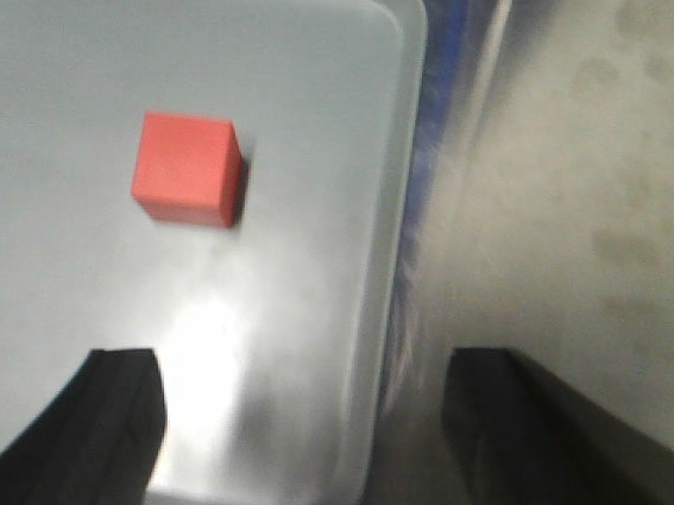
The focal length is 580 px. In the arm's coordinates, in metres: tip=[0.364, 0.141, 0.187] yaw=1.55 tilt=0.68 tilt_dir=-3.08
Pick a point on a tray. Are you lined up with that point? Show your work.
Tray: pixel (41, 65)
Going straight down, the gripper lands at: (306, 398)
Error right in the image ≈ -0.125 m
Error up in the image ≈ 0.146 m
Image right, in the arm's axes = (cos(yaw), sin(yaw)) = (cos(1.55), sin(1.55)) = (0.021, 1.000)
Image up, in the arm's axes = (-sin(yaw), cos(yaw)) = (-1.000, 0.021)
Move = error right × image right + error up × image up = -0.125 × (0.021, 1.000) + 0.146 × (-1.000, 0.021) = (-0.149, -0.122) m
Target = tip + move = (0.364, 0.141) + (-0.149, -0.122) = (0.215, 0.019) m
Length of the move = √((-0.149)² + (-0.122)²) = 0.193 m
Lined up (within 0.02 m)? 0.193 ≥ 0.02, so no
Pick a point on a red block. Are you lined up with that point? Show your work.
Red block: pixel (189, 155)
Going straight down, the gripper lands at: (306, 398)
Error right in the image ≈ -0.045 m
Error up in the image ≈ 0.086 m
Image right, in the arm's axes = (cos(yaw), sin(yaw)) = (cos(1.55), sin(1.55)) = (0.021, 1.000)
Image up, in the arm's axes = (-sin(yaw), cos(yaw)) = (-1.000, 0.021)
Move = error right × image right + error up × image up = -0.045 × (0.021, 1.000) + 0.086 × (-1.000, 0.021) = (-0.087, -0.043) m
Target = tip + move = (0.364, 0.141) + (-0.087, -0.043) = (0.277, 0.098) m
Length of the move = √((-0.087)² + (-0.043)²) = 0.097 m
Lined up (within 0.02 m)? 0.097 ≥ 0.02, so no
